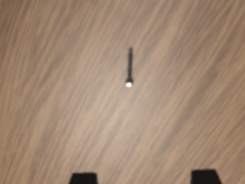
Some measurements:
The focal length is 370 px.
Prompt: I'm trying to tell which is farther from the camera, point column 33, row 174 or the bolt at pixel column 130, row 70.
A: point column 33, row 174 B: the bolt at pixel column 130, row 70
Response: A

Prompt: Please report the distance between the lens and point column 49, row 94.
A: 1169 mm B: 2419 mm C: 273 mm D: 565 mm
Response: C

Prompt: Guess how far point column 2, row 158 is from the lens.
A: 163 mm B: 306 mm C: 87 mm
Response: B

Prompt: what depth is point column 171, row 102 at
A: 148 mm B: 267 mm C: 482 mm D: 82 mm
Response: B

